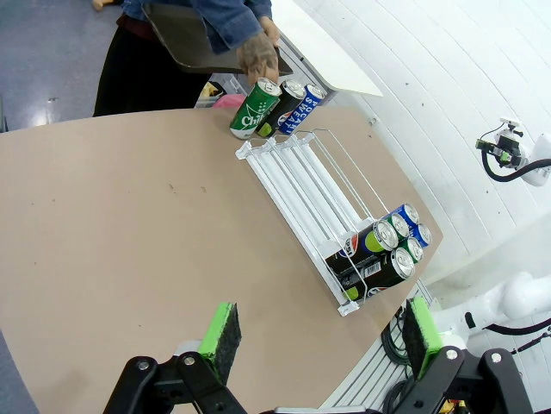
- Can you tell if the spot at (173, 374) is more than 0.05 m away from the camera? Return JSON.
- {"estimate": true}
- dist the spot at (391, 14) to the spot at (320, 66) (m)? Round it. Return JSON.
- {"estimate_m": 1.1}
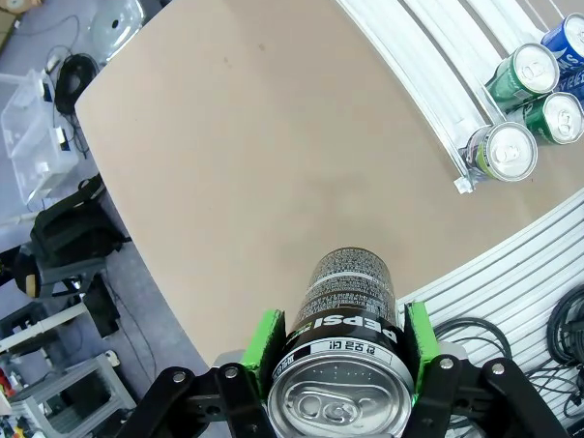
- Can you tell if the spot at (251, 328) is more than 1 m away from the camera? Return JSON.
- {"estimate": false}
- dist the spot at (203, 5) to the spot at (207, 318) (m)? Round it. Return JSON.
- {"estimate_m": 0.5}
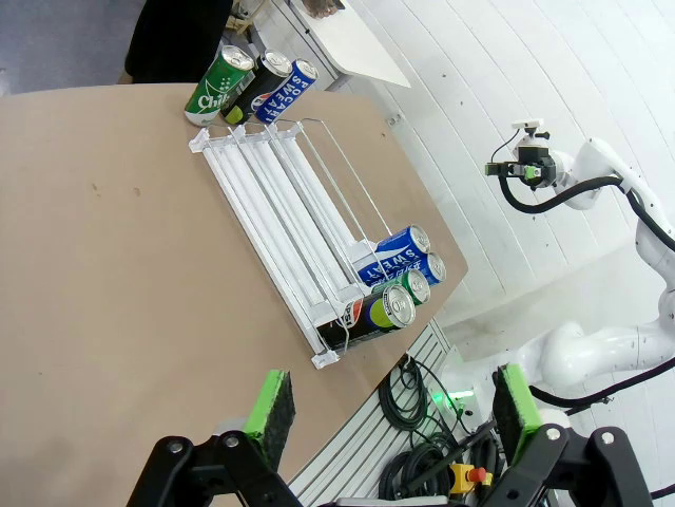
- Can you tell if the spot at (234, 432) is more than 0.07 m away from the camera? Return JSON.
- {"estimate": true}
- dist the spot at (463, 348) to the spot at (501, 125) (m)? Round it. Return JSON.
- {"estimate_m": 1.3}
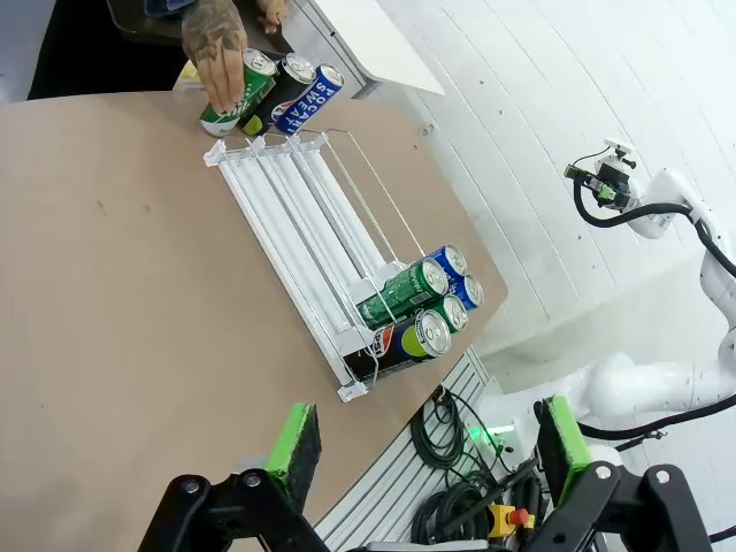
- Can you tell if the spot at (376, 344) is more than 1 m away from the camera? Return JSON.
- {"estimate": false}
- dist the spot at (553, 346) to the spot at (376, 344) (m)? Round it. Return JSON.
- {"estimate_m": 1.8}
